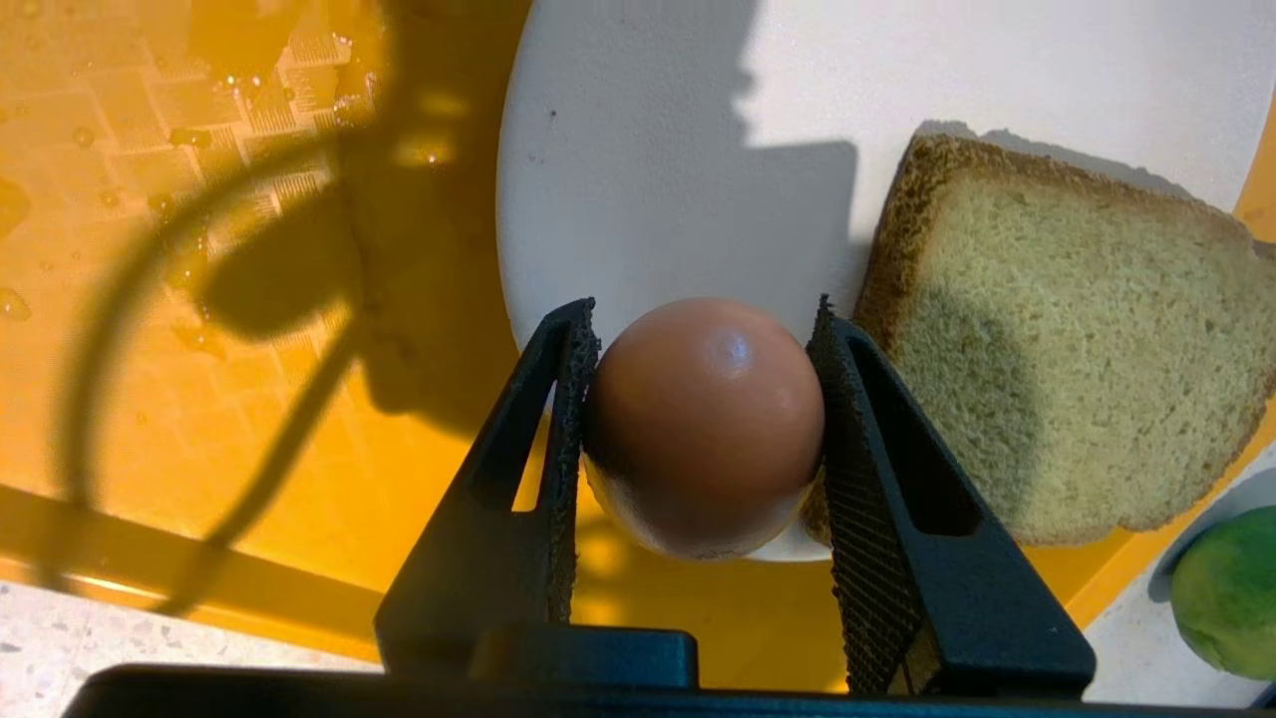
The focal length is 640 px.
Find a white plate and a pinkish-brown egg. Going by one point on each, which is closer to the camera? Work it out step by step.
White plate: pixel (648, 179), depth ~ 12.9 cm
Pinkish-brown egg: pixel (705, 418), depth ~ 9.4 cm
Comparison: 9.4 < 12.9
Closer to the camera: pinkish-brown egg
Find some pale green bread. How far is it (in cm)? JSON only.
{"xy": [1058, 360], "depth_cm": 16.2}
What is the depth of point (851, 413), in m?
0.10
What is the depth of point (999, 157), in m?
0.14
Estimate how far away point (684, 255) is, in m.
0.14
